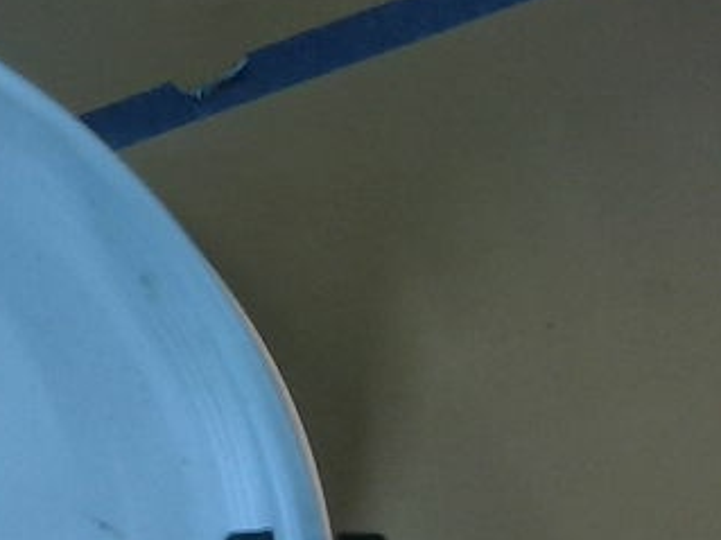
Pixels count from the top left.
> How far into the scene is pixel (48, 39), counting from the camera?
About 21.8 cm
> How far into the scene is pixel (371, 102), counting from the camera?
About 22.5 cm
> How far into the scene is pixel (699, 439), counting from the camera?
About 24.0 cm
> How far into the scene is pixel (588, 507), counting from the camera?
About 24.0 cm
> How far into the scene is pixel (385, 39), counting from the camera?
About 22.4 cm
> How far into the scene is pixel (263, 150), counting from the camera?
About 22.4 cm
